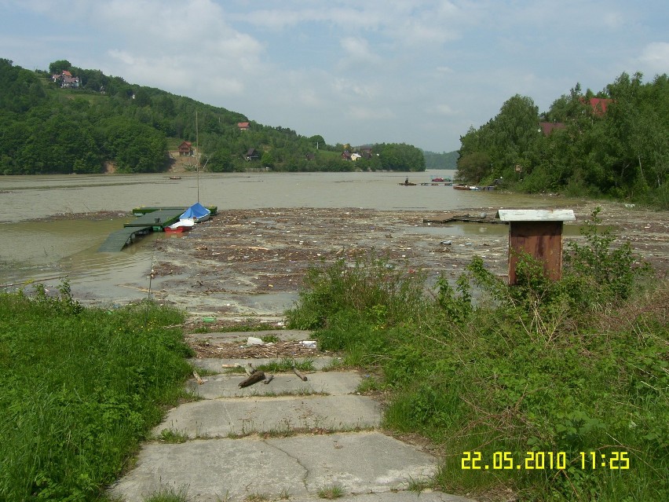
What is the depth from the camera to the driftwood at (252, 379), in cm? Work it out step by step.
Edge pixels: (238, 385), (264, 373)
True size across the line of sight ≈ 27.1 cm
Size in the image = √((264 - 238)² + (385 - 373)²) = 29 px
Focal length ≈ 590 px
Distance from the camera = focal length × true size / size in the image = 590 × 27.1 / 29 = 551.3 cm
